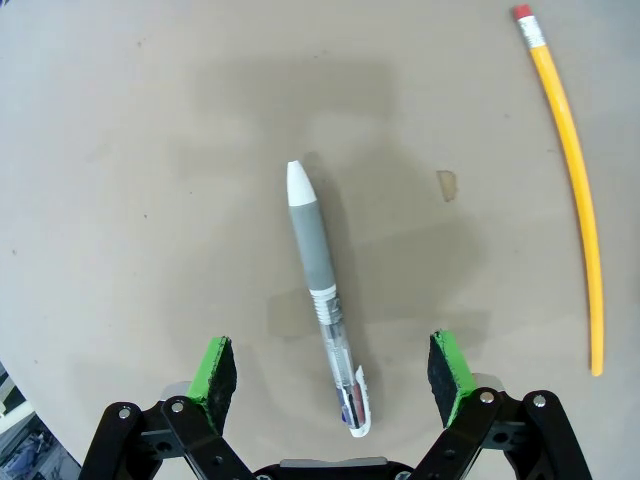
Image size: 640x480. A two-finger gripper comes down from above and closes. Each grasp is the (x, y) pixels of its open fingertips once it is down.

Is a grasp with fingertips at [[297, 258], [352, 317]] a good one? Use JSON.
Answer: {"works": false, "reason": "slips"}

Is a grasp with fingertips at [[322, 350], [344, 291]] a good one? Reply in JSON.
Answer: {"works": false, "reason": "slips"}

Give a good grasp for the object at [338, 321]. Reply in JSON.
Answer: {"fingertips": [[297, 326], [369, 317]]}

